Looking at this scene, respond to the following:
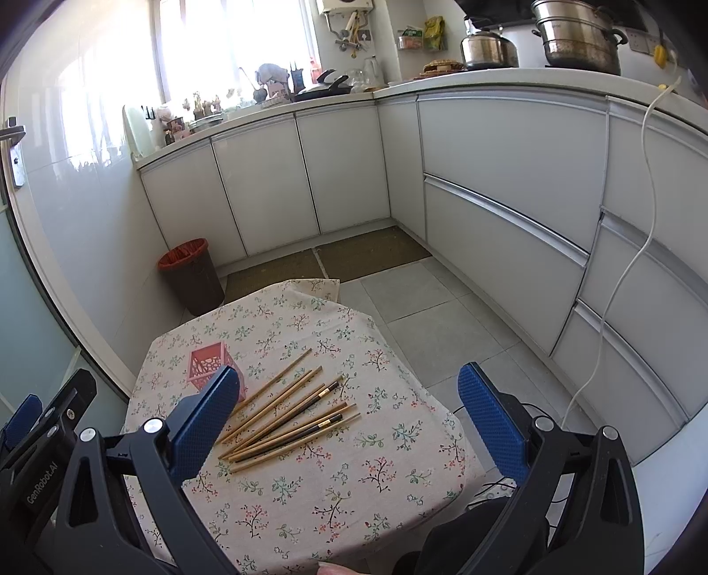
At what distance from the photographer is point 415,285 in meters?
1.08

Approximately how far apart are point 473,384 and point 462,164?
81.8 centimetres

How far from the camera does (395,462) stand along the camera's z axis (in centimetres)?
33.1

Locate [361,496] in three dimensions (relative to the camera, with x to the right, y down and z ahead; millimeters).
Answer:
(16, 279, 297)

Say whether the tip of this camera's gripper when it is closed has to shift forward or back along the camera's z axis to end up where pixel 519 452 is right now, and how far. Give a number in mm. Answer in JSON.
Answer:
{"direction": "back", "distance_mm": 70}

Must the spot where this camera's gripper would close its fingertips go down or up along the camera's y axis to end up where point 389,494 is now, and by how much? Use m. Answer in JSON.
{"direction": "down", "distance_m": 0.238}

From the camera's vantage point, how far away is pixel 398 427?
378 mm

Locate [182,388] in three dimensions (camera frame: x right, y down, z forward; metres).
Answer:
(-0.366, 0.210, 0.491)

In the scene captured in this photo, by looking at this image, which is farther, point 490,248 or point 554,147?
point 490,248

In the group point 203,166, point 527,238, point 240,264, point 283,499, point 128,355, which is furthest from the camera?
point 240,264

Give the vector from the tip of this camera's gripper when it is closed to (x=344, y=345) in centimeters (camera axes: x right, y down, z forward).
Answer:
(-1.3, 6.9, 40.9)

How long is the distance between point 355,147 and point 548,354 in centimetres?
117.5

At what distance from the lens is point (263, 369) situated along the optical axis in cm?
51.5

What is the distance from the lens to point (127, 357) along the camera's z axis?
2.140 feet

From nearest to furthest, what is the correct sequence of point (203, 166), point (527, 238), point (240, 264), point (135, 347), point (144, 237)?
point (527, 238)
point (135, 347)
point (144, 237)
point (203, 166)
point (240, 264)

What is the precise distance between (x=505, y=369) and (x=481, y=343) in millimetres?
128

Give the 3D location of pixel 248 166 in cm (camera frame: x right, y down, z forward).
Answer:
(-46.4, -57.4, 109.5)

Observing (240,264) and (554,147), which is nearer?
(554,147)

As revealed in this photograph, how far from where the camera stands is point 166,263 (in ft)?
3.45

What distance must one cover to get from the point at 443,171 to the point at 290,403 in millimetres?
843

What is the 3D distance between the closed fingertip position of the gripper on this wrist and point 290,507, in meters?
0.32

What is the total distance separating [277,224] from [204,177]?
0.44 meters

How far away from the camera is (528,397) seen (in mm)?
594

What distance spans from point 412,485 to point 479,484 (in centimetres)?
10.1

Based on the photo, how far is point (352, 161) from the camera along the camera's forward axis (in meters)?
1.22

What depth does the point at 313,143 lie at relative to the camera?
112.2cm

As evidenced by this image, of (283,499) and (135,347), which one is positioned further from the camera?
(135,347)
